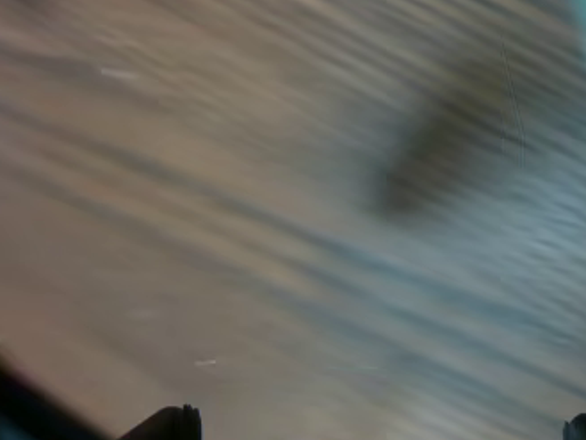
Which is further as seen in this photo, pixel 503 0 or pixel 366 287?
pixel 366 287

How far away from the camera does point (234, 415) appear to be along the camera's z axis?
0.186 meters

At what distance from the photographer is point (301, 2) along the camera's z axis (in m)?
0.088

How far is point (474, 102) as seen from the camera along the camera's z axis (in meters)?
0.081

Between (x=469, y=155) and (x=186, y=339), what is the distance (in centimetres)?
11.3

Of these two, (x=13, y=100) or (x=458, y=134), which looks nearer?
(x=458, y=134)

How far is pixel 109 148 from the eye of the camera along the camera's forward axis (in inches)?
5.45

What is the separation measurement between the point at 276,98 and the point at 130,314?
0.347ft

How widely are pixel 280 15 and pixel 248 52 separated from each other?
10mm

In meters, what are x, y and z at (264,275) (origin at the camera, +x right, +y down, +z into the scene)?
(-0.006, 0.013, 0.134)

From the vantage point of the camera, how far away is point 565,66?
7.1 cm

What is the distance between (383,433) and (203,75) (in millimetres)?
97

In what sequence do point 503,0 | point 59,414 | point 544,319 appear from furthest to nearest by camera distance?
1. point 59,414
2. point 544,319
3. point 503,0

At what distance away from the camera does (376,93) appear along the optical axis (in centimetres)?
9.0

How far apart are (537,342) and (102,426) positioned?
217 millimetres

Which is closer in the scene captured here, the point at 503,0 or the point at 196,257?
the point at 503,0

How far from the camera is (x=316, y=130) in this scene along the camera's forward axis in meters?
0.101

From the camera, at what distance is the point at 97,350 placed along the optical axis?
0.704 ft

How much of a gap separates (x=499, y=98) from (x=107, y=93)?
0.083 meters

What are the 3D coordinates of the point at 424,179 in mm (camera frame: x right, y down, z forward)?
(22, -7, 94)

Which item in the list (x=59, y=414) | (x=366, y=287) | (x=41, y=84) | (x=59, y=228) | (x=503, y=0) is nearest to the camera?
(x=503, y=0)

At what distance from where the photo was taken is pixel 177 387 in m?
0.197

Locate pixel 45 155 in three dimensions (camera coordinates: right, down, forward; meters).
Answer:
(-0.061, -0.016, 0.156)
